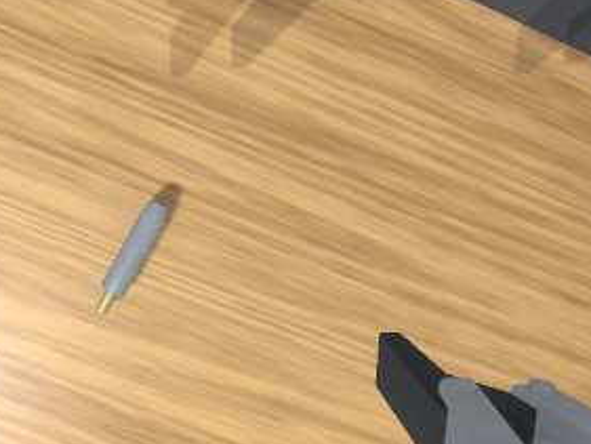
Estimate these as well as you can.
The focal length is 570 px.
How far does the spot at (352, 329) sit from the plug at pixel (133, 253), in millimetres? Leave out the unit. 100
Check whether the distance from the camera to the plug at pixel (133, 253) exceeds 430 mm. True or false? false
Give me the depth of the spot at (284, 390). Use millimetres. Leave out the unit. 259
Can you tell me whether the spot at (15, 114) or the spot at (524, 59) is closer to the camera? spot at (15, 114)
